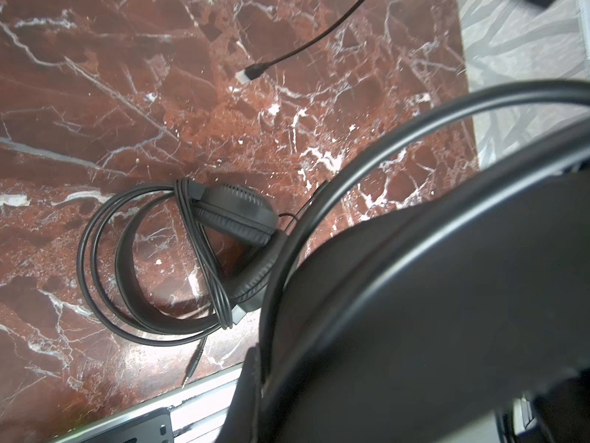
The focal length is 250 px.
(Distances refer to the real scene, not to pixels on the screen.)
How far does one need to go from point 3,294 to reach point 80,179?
130 millimetres

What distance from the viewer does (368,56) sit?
497mm

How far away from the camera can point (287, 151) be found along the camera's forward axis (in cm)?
39.6

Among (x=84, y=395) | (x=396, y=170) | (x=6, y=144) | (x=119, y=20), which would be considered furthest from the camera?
(x=396, y=170)

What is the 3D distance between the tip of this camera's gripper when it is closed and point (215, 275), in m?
0.183

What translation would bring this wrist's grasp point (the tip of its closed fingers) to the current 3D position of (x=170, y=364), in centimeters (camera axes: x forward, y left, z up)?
(20.2, 14.5, -11.7)

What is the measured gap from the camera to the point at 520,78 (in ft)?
2.119

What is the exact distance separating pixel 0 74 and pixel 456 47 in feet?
2.818

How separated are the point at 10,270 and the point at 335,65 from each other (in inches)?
20.76

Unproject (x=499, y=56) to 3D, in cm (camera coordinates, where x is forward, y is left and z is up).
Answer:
(67.0, -50.3, 38.2)

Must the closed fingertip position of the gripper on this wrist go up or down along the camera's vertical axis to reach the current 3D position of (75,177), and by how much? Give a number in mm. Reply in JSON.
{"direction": "up", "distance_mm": 97}

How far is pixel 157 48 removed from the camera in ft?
0.999

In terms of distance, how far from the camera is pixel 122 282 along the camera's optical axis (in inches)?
9.53

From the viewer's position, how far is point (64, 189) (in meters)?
0.249

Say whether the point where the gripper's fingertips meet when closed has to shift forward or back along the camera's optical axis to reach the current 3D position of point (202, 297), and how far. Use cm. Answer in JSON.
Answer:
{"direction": "forward", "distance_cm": 22.5}

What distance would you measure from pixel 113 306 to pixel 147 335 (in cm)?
5.1

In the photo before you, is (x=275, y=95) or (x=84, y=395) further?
(x=275, y=95)

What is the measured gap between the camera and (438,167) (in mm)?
592

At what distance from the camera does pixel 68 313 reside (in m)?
0.247

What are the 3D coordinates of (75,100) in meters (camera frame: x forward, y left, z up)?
(0.258, 0.251, 0.129)

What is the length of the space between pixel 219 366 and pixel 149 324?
122 millimetres

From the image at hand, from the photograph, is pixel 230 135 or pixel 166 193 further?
pixel 230 135

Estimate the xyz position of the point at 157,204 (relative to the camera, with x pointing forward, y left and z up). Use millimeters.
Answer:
(289, 170, 20)

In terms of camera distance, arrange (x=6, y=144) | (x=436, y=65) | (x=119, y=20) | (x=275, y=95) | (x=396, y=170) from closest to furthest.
1. (x=6, y=144)
2. (x=119, y=20)
3. (x=275, y=95)
4. (x=396, y=170)
5. (x=436, y=65)

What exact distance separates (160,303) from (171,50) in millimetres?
308

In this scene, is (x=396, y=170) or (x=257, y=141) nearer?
(x=257, y=141)

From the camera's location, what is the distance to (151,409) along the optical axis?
0.282m
